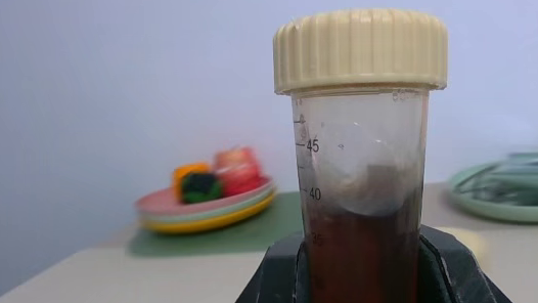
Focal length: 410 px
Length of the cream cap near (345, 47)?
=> 0.031m
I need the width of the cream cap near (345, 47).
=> 0.012m
